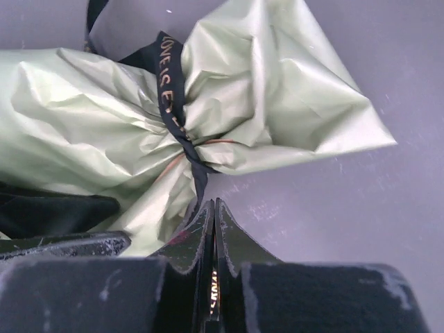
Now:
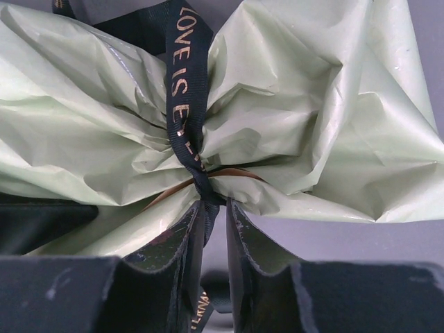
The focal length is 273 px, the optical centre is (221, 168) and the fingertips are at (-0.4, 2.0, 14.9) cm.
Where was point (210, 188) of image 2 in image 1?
[197, 156]
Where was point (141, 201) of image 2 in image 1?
[149, 174]
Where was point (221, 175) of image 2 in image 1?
[204, 145]
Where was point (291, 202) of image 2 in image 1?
[254, 153]
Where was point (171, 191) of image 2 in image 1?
[170, 165]
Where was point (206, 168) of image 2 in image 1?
[192, 140]
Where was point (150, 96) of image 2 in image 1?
[149, 95]
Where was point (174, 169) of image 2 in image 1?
[170, 146]
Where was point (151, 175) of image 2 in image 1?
[154, 153]
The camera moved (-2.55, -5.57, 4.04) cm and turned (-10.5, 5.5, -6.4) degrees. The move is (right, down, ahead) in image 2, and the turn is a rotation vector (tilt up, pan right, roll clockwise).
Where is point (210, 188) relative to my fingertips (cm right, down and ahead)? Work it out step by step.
Same point in image 1: (197, 156)
Lens distortion: small
Corrected for the turn = (197, 156) rotated by (10.5, -5.5, 6.4) degrees = (174, 100)
Shift in y = 100 − 188 = -88 px
Pixels from centre = 100 − 168 = -68 px
Depth = (focal length × move down − pixels from centre × move ahead) / shift = (273 × (-5.57) − (-68) × 4.04) / (-88) = (-1520.61 − (-274.72)) / (-88) = -1245.89 / (-88) = 14.2 cm
Right of the camera = (x − centre x) × depth / focal length = (210 − 221) × 14.2 / 273 = -0.6 cm
Down from the camera = (y − centre y) × depth / focal length = (188 − 168) × 14.2 / 273 = 1.0 cm
From the fingertips = (right, down, depth) − fingertips = (-0.6, 1.0, 14.2) − (-0.4, 2.0, 14.9) = (-0.2, -1.0, -0.7) cm
Would the fingertips close on that exact spot? maybe
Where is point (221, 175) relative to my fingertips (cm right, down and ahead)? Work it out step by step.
Same point in image 1: (204, 145)
Lens distortion: small
Corrected for the turn = (204, 145) rotated by (10.5, -5.5, 6.4) degrees = (182, 89)
Shift in y = 89 − 175 = -86 px
Pixels from centre = 89 − 168 = -79 px
Depth = (focal length × move down − pixels from centre × move ahead) / shift = (273 × (-5.57) − (-79) × 4.04) / (-86) = (-1520.61 − (-319.16)) / (-86) = -1201.45 / (-86) = 14.0 cm
Right of the camera = (x − centre x) × depth / focal length = (221 − 221) × 14.0 / 273 = 0.0 cm
Down from the camera = (y − centre y) × depth / focal length = (175 − 168) × 14.0 / 273 = 0.4 cm
From the fingertips = (right, down, depth) − fingertips = (0.0, 0.4, 14.0) − (-0.4, 2.0, 14.9) = (0.4, -1.6, -0.9) cm
Would the fingertips close on that exact spot? maybe
